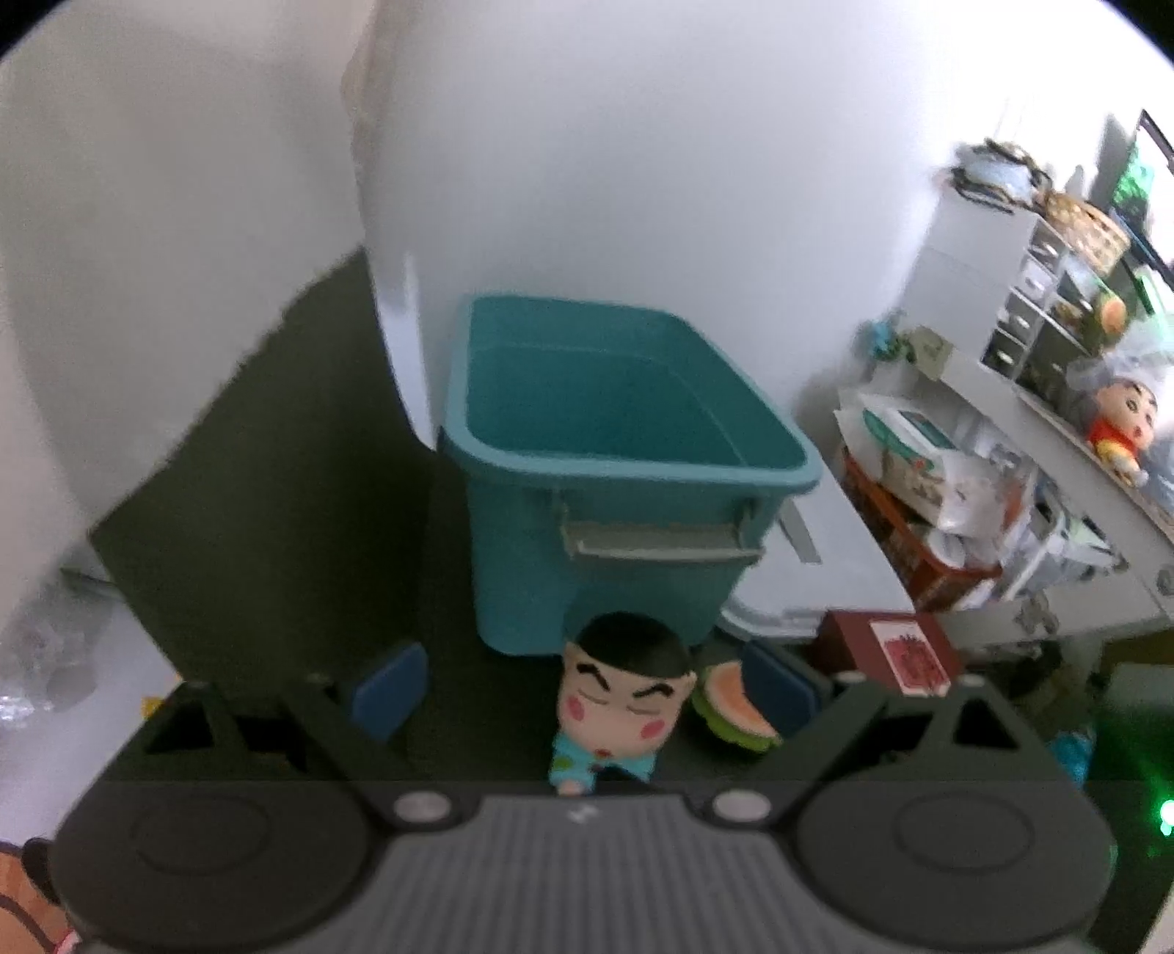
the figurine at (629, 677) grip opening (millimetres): 54
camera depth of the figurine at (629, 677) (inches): 8.6
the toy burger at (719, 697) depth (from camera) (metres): 0.278
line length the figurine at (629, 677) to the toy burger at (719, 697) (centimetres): 8.7
